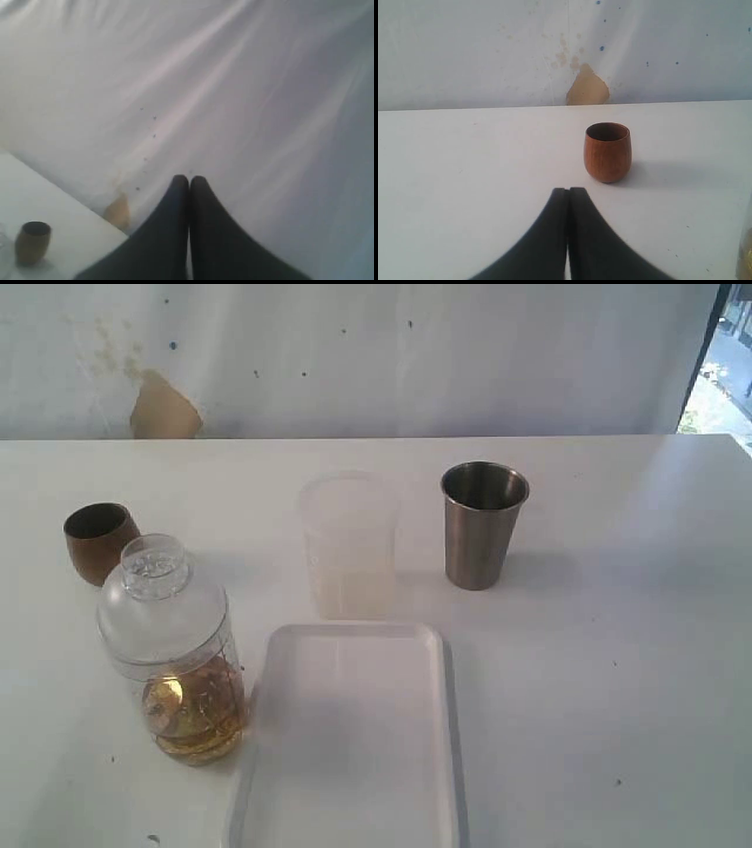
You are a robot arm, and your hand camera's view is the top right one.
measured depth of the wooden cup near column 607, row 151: 40.6 cm.
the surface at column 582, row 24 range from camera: 69.3 cm.
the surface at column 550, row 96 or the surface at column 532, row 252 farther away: The surface at column 550, row 96.
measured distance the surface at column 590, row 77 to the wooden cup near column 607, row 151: 38.4 cm.
